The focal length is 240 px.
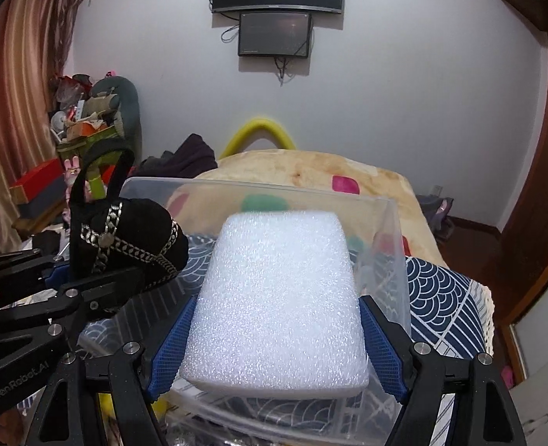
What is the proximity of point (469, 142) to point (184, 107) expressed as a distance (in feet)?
6.435

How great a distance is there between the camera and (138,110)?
4.379 feet

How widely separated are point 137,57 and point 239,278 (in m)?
1.828

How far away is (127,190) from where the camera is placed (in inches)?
8.53

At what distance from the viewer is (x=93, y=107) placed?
3.875ft

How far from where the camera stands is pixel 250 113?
1.381 meters

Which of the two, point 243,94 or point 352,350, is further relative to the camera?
point 243,94

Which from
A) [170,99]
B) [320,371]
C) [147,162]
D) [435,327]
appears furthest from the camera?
[170,99]

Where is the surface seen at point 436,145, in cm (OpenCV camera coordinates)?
(107.6, -53.6, 127.5)

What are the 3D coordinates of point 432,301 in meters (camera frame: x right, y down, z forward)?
(0.142, 0.068, 0.172)

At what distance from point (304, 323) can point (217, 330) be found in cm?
3.8

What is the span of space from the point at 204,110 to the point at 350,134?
0.936 metres

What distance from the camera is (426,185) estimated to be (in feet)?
4.774

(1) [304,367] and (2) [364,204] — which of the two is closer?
(1) [304,367]

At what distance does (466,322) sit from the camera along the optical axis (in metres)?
0.151

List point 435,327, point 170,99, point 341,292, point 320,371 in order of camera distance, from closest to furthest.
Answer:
point 320,371, point 341,292, point 435,327, point 170,99

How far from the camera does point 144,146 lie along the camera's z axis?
1.580 metres

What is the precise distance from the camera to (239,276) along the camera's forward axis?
119mm

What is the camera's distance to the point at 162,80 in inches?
50.25

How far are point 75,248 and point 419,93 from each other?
163.5 centimetres

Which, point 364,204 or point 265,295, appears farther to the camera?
point 364,204

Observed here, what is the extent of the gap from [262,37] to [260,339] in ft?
4.691

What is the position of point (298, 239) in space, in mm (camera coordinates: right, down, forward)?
(14, 9, 136)
